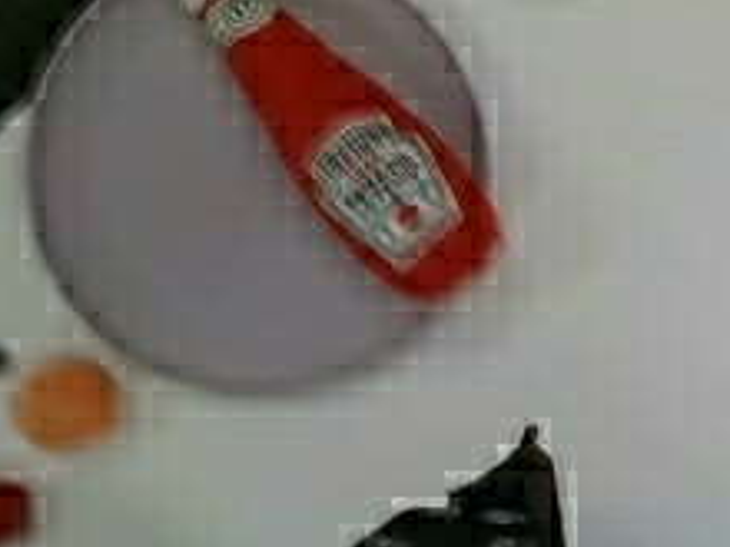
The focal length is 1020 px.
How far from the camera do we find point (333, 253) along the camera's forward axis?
574 millimetres

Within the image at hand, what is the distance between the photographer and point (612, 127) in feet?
1.859

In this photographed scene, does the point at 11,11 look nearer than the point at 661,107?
No

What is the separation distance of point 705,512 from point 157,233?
0.342 meters

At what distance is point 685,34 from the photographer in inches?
22.16

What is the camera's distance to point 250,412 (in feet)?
1.932

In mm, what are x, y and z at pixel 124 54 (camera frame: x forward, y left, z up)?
(577, 127, 117)

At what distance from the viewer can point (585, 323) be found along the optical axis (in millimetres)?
569

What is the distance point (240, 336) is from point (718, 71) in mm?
307

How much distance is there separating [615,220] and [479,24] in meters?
0.133

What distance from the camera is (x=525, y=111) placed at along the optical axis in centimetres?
57.0

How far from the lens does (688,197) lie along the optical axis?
0.564m

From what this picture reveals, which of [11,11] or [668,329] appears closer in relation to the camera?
[668,329]

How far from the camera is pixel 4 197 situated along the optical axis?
59.8 cm

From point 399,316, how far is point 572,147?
0.136 metres

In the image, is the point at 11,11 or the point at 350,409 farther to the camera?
the point at 11,11

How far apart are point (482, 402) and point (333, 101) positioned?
18.6 cm

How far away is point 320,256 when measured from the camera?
0.576 m

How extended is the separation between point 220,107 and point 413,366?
0.579 ft

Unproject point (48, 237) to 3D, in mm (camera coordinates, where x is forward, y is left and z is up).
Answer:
(583, 169, 19)

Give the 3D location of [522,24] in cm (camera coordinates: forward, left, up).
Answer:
(56.8, -8.8, 13.9)
